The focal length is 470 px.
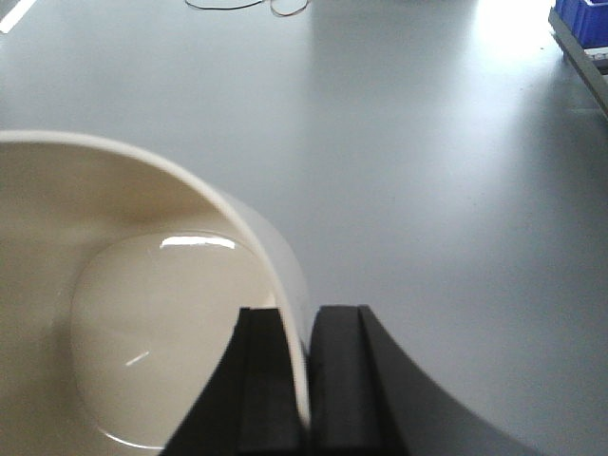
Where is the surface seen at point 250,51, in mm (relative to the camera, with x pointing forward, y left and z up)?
(2170, 247, 734)

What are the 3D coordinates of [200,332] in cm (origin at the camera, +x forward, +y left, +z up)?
(16.2, 3.5, -4.1)

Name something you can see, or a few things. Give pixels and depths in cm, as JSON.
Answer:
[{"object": "white bin", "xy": [134, 324], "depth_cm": 16.5}]

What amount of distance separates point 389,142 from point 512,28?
39.13 inches

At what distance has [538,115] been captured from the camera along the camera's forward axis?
1.699 m

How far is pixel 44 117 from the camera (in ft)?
6.276

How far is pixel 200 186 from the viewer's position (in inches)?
4.75

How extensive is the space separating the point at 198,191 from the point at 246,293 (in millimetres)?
53

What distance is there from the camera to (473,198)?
1443mm

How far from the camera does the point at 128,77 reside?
2.085 metres

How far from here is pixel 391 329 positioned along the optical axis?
3.792 feet

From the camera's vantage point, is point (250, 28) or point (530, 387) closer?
point (530, 387)

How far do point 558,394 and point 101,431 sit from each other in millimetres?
1115

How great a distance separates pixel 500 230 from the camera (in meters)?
1.348

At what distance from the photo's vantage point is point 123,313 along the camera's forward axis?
6.50 inches

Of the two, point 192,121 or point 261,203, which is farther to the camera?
point 192,121

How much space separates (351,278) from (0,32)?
91.81 inches

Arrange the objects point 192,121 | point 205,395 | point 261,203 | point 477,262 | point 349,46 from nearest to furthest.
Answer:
point 205,395, point 477,262, point 261,203, point 192,121, point 349,46
